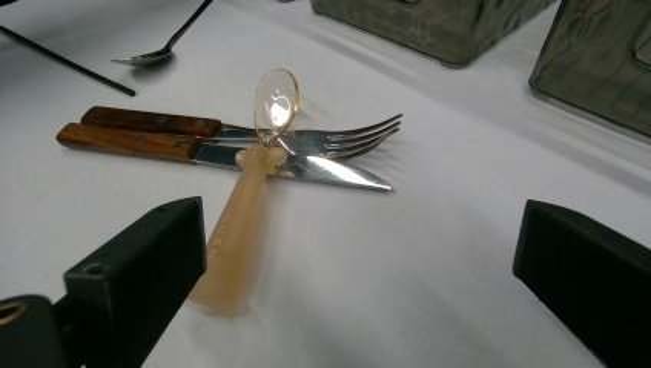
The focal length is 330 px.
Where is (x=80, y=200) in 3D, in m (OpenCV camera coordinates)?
(-0.133, 0.009, 0.181)

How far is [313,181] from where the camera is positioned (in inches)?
6.55

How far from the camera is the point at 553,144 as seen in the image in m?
0.161

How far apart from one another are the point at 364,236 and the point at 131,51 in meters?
0.270

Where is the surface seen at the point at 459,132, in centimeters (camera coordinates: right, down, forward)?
(7.0, -2.7, 17.4)

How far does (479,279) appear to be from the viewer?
0.412 feet

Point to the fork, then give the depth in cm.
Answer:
[338,137], 17.7 cm

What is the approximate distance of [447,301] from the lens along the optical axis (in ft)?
0.402

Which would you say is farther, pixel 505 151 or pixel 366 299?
pixel 505 151

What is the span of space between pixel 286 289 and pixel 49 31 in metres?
0.384

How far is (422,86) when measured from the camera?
0.201 meters

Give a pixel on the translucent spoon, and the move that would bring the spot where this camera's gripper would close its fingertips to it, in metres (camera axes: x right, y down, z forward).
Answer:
(246, 200), offset (-0.044, 0.001, 0.035)

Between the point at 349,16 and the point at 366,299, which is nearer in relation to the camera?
the point at 366,299

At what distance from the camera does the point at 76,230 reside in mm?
167

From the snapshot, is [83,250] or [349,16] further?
[349,16]

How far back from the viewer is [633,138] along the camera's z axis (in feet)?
0.516

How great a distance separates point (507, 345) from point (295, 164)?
115 mm

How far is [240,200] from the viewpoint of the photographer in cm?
14.8

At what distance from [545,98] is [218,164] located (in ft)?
0.590
